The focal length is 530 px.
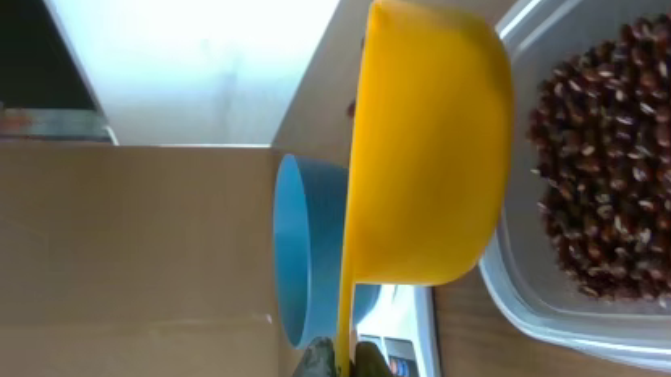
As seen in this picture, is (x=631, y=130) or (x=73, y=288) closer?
(x=631, y=130)

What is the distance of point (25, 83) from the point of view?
39.04 inches

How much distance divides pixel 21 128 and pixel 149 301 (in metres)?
0.462

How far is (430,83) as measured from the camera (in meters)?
0.100

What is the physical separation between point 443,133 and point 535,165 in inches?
4.92

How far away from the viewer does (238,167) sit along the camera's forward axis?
1.299 meters

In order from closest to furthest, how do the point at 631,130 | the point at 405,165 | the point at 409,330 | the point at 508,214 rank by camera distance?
the point at 405,165
the point at 631,130
the point at 508,214
the point at 409,330

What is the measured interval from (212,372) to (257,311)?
0.163 m

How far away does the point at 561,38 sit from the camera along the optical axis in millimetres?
182

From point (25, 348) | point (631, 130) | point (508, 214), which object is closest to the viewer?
point (631, 130)

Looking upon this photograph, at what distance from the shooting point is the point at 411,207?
99 mm

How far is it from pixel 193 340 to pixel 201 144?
45.1cm

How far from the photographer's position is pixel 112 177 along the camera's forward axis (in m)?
1.206

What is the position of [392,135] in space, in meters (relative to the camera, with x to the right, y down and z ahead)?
(0.011, -0.010, 0.098)

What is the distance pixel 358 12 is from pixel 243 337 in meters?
0.840

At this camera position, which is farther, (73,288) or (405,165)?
(73,288)

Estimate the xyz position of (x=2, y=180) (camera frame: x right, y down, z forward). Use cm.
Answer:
(-71.3, -1.8, 114.0)

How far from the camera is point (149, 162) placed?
1.239m

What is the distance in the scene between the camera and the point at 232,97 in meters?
1.018

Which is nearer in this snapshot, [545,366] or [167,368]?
[545,366]

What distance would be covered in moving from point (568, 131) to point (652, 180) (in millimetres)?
37

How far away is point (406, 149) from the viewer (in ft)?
0.323

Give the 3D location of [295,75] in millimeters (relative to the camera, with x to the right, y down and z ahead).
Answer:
(-71, -202, 932)
